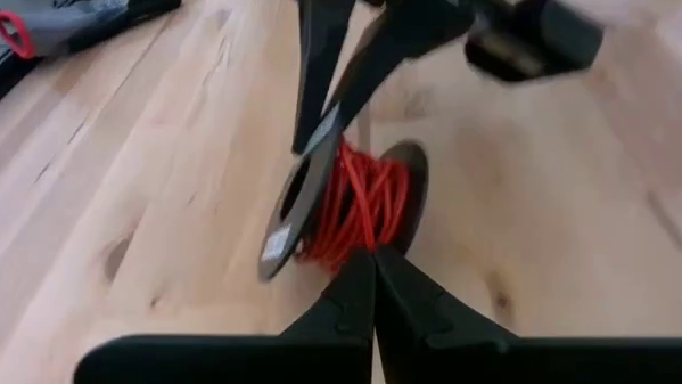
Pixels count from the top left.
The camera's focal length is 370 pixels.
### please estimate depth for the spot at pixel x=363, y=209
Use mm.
123 mm

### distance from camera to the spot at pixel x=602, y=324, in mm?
127 mm

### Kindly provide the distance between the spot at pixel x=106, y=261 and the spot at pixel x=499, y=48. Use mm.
224 mm

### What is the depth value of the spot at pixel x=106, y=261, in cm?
19.4 cm

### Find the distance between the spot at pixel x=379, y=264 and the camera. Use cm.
8.9 cm

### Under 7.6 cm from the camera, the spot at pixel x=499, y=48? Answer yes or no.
no

